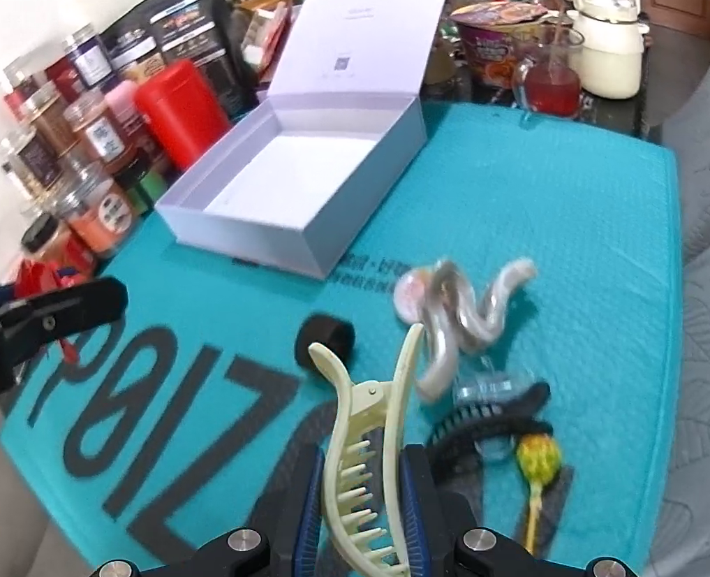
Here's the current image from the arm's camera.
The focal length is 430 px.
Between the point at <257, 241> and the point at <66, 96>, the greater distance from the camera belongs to the point at <66, 96>.
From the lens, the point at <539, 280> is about 0.313 m away.
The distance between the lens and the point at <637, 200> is 0.329 m.
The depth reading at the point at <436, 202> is 0.400 m.
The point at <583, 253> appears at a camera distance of 0.316 m.
